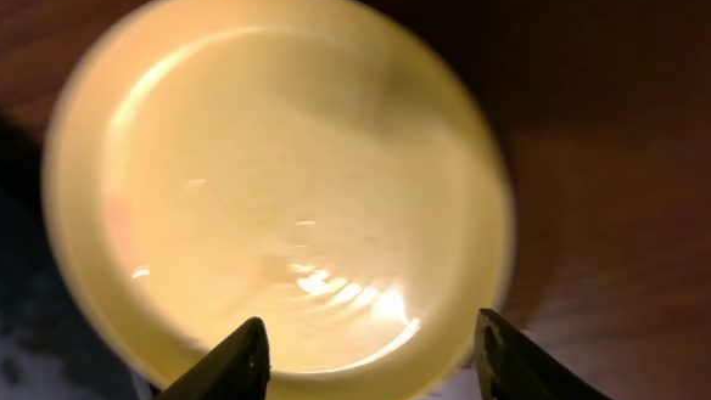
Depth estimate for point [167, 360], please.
18.7 centimeters

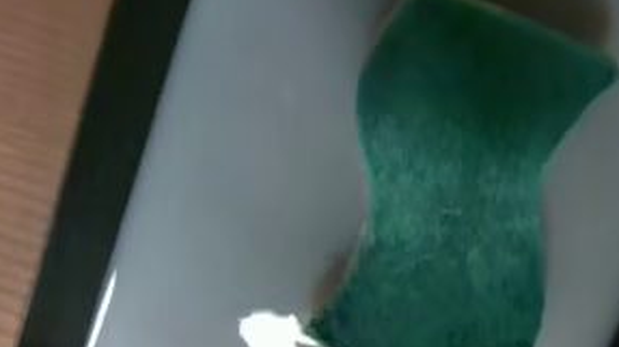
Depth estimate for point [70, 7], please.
23.8 centimeters

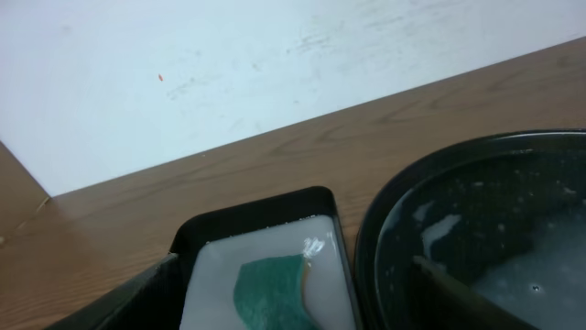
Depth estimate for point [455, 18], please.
55.1 centimeters

